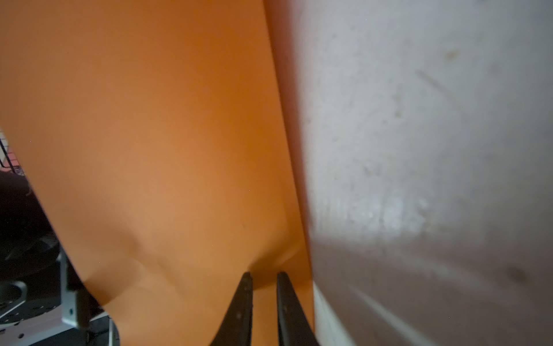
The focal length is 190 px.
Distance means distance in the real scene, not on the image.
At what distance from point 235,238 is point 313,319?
0.196 ft

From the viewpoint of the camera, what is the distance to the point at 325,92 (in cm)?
6.3

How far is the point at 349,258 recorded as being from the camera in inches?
2.84

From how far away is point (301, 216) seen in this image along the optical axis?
94 mm

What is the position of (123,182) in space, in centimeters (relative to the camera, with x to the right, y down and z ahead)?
(-6.6, 0.4, 8.9)

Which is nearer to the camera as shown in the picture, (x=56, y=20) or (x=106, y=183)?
(x=56, y=20)

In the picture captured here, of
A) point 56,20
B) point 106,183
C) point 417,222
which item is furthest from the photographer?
point 106,183

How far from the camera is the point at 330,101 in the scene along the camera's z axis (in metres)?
0.062

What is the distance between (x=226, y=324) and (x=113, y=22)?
0.102 m

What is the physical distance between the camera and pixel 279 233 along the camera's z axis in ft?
0.298

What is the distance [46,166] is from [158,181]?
6.2 centimetres

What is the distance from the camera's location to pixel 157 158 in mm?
82

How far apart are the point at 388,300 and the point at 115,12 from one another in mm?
125

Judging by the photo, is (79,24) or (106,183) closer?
(79,24)

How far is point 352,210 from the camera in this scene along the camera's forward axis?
2.61 inches

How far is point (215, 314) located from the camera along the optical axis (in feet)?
0.390

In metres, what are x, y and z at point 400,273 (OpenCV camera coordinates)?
(0.038, 0.027, 0.055)
